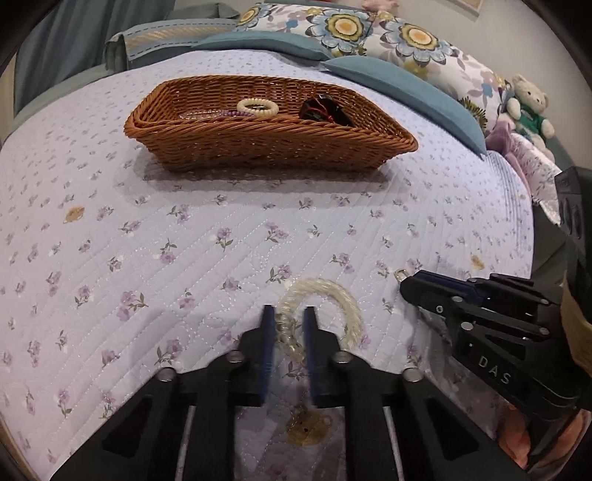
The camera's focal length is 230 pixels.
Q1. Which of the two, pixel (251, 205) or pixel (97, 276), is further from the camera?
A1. My answer is pixel (251, 205).

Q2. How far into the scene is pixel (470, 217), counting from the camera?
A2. The depth is 0.244 meters.

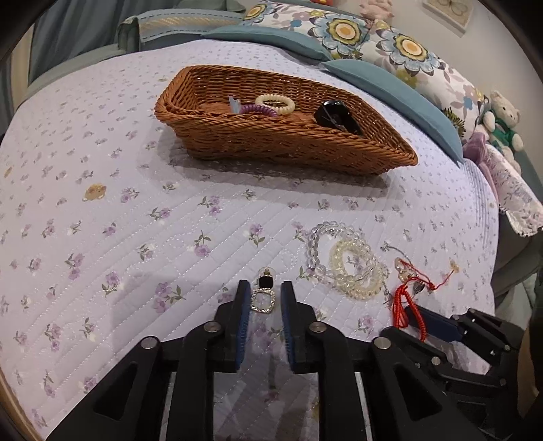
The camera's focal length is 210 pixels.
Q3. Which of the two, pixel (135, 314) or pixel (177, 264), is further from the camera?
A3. My answer is pixel (177, 264).

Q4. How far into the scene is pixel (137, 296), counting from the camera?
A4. The depth is 0.101 meters.

